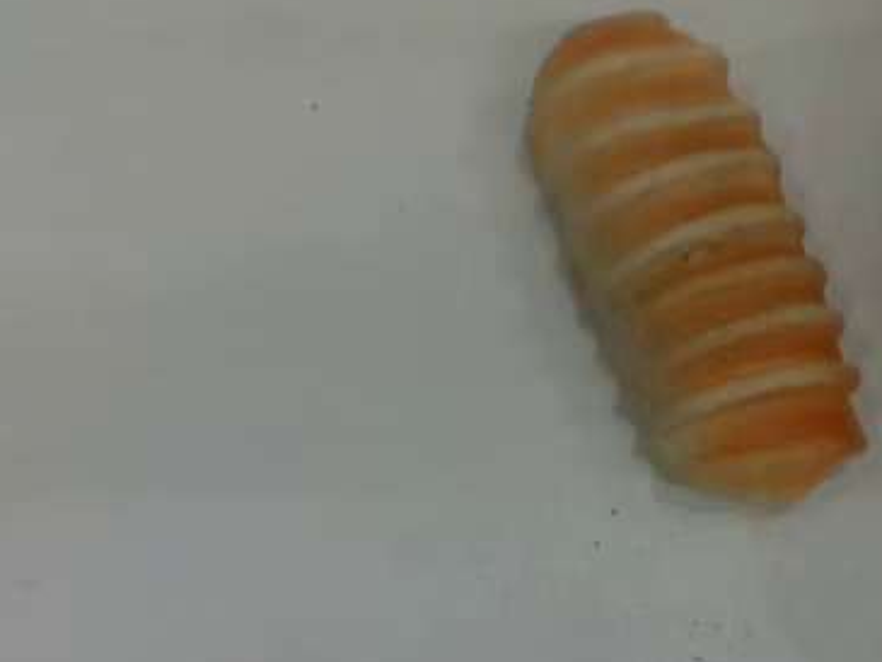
Find the true width of the bread @ x=692, y=288. [inches]
Roughly 2.5 inches
Looking at this picture, how long is the bread @ x=692, y=288? [inches]
Roughly 5.8 inches
